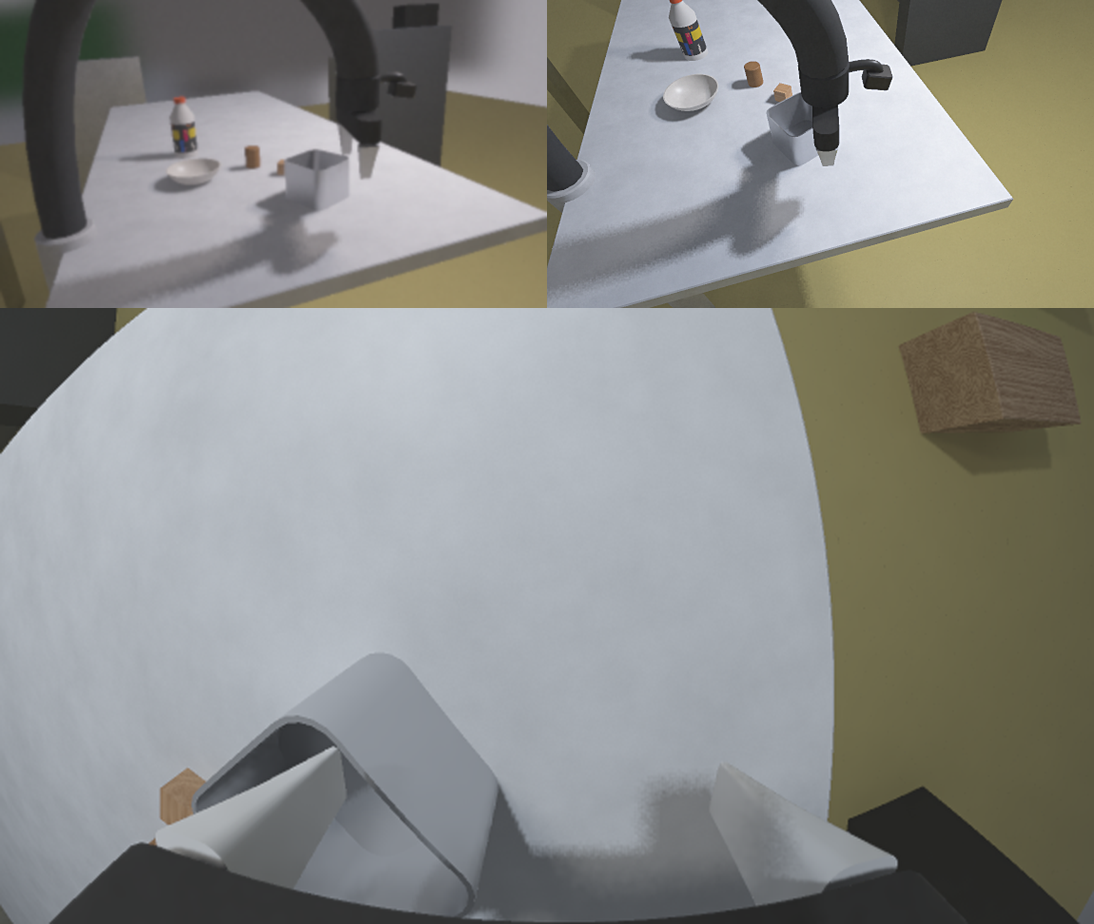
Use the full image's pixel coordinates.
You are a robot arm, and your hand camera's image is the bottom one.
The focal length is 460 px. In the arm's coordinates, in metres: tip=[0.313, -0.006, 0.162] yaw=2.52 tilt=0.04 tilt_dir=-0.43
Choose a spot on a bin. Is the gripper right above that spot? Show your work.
Bin: at (401, 771)
Spot straight below the gripper: (538, 686)
Offset right in the image ≈ -0.045 m
Offset up in the image ≈ -0.015 m
Image right, in the arm's axes = (cos(yaw), sin(yaw)) = (cos(2.52), sin(2.52)) = (-0.813, 0.582)
Image up, in the arm's axes = (-sin(yaw), cos(yaw)) = (-0.582, -0.813)
Move = offset right × image right + offset up × image up = -0.045 × (-0.813, 0.582) + (-0.015) × (-0.582, -0.813) = (0.045, -0.014) m
New position = tip + move = (0.313, -0.006) + (0.045, -0.014) = (0.358, -0.020) m
Distance to move = √(0.045² + (-0.014)²) = 0.047 m
Lined up (within 0.02 m)? 0.047 ≥ 0.02, so no
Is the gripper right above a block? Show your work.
Block: at (178, 795)
Spot straight below the gripper: (538, 686)
Offset right in the image ≈ -0.212 m
Offset up in the image ≈ -0.084 m
Image right, in the arm's axes = (cos(yaw), sin(yaw)) = (cos(2.52), sin(2.52)) = (-0.813, 0.582)
Image up, in the arm's axes = (-sin(yaw), cos(yaw)) = (-0.582, -0.813)
Move = offset right × image right + offset up × image up = -0.212 × (-0.813, 0.582) + (-0.084) × (-0.582, -0.813) = (0.221, -0.055) m
New position = tip + move = (0.313, -0.006) + (0.221, -0.055) = (0.534, -0.061) m
Distance to move = √(0.221² + (-0.055)²) = 0.228 m
Lined up (within 0.02 m)? 0.228 ≥ 0.02, so no
